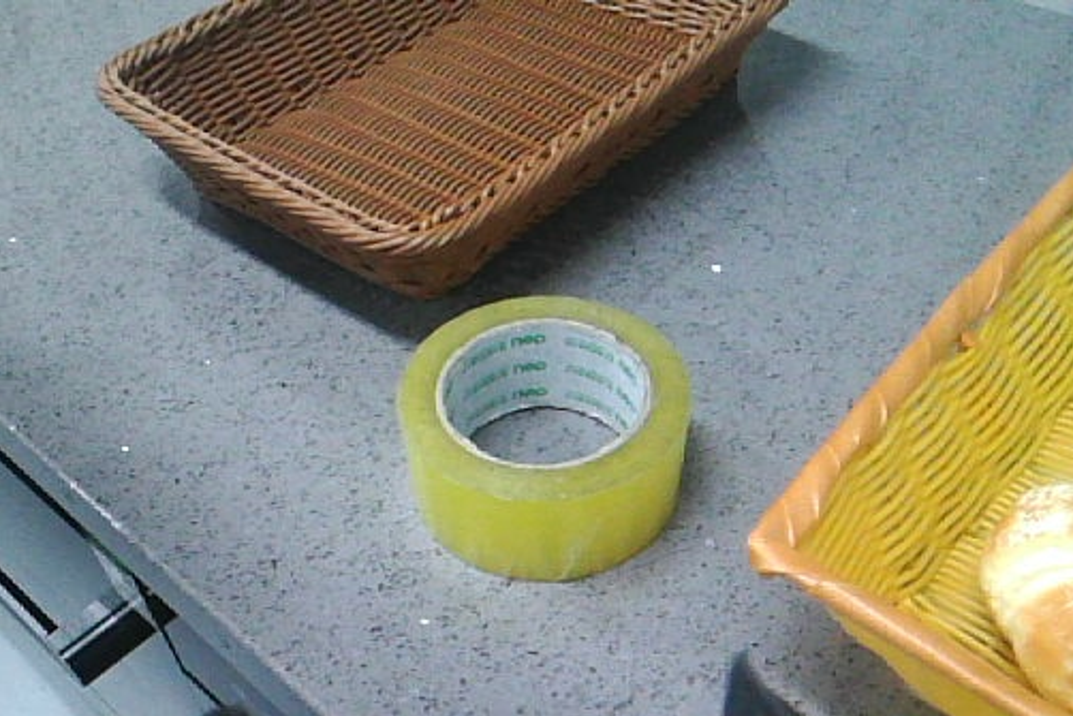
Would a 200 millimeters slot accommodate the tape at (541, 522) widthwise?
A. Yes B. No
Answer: A. Yes
